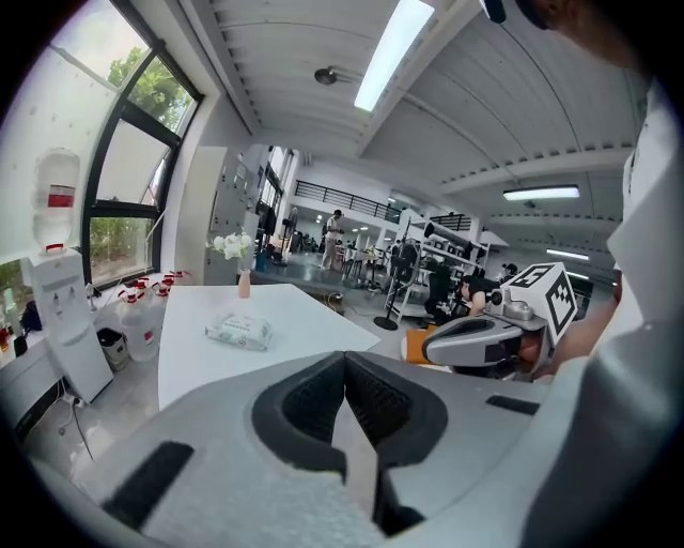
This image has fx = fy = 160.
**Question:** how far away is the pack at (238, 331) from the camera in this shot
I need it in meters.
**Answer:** The camera is 0.410 m from the pack at (238, 331).

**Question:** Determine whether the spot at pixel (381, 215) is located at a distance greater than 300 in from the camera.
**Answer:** No.

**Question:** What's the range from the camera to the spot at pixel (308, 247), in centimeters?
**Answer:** Looks like 450.8 cm.

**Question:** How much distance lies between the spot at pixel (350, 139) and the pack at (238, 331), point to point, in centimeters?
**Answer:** About 326.5 cm.

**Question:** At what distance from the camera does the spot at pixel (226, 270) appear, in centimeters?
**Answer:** It's roughly 190.5 cm from the lens.

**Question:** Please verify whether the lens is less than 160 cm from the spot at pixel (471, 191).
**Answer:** No.

